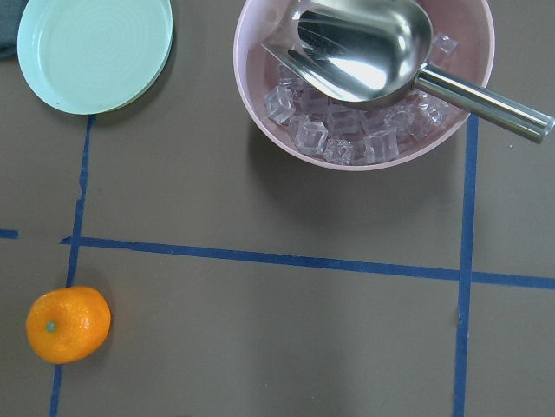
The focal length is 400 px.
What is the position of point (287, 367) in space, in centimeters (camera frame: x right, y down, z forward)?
(1.0, 15.7, 39.1)

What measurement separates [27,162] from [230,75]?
9.98 inches

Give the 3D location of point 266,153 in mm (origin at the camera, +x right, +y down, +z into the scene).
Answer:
(-11, -55, 413)

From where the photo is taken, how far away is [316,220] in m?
0.40

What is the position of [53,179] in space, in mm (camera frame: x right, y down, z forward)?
(-252, -31, 449)

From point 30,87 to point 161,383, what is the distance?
0.35 m

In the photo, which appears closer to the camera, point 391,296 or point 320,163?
point 320,163

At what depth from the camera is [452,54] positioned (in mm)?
345

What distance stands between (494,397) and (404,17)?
13.26 inches

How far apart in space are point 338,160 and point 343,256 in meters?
0.10

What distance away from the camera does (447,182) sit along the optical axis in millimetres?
383

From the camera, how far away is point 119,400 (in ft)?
1.36

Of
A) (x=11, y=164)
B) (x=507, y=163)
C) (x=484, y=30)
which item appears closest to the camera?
(x=484, y=30)

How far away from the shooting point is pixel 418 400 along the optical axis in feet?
1.21

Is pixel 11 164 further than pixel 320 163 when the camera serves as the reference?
Yes

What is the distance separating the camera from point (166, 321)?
0.41 m

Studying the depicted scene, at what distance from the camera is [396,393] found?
14.70 inches

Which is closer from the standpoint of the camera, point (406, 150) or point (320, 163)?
point (320, 163)

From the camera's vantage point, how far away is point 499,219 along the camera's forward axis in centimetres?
37.4

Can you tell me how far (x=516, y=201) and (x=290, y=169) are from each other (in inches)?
8.49

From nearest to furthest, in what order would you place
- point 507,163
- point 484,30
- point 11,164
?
point 484,30, point 507,163, point 11,164

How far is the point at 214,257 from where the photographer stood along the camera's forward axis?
41.2 cm

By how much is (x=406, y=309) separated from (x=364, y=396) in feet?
0.30
